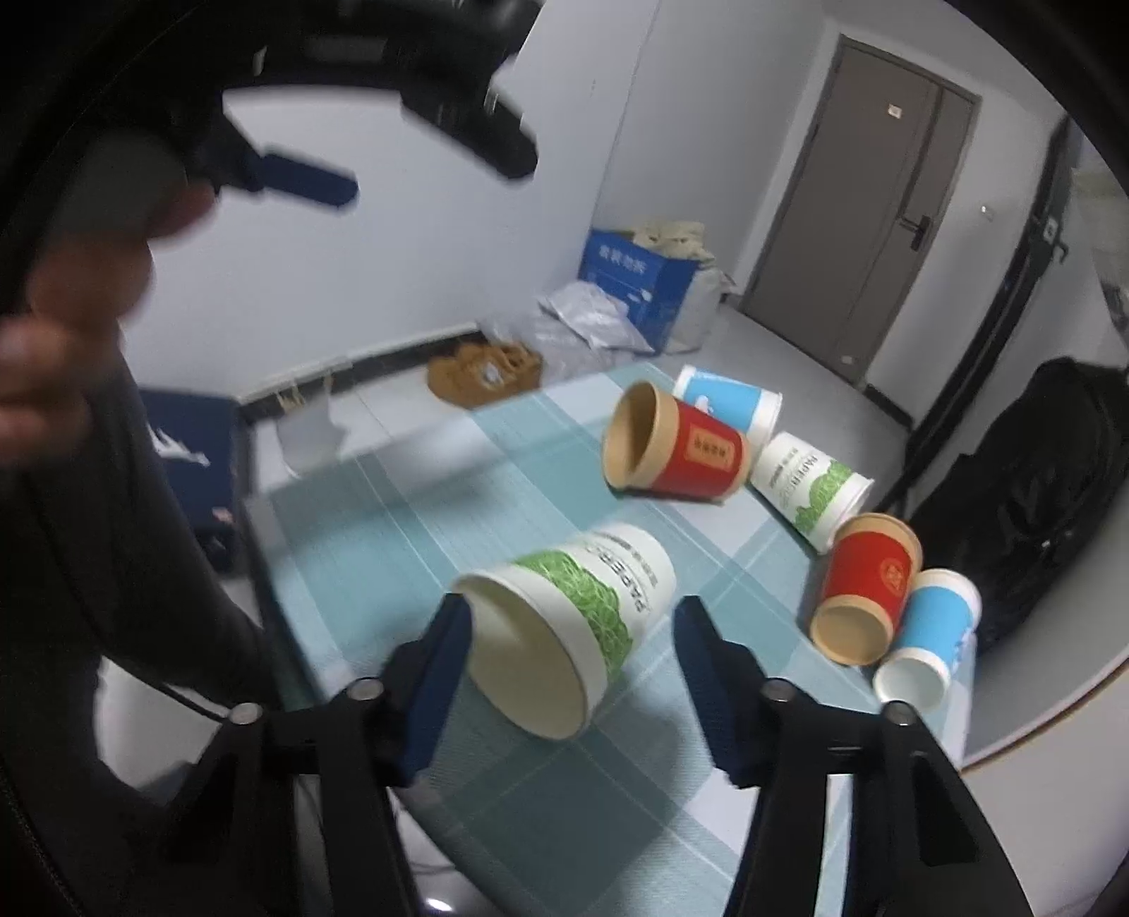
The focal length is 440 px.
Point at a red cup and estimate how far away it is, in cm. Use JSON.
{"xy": [668, 447], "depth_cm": 24.1}
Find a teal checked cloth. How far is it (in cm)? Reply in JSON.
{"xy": [621, 820], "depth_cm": 13.6}
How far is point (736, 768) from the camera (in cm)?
6.5
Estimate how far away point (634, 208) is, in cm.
125.8
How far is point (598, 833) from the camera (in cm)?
13.0
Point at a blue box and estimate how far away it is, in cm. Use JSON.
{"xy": [648, 281], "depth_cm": 113.2}
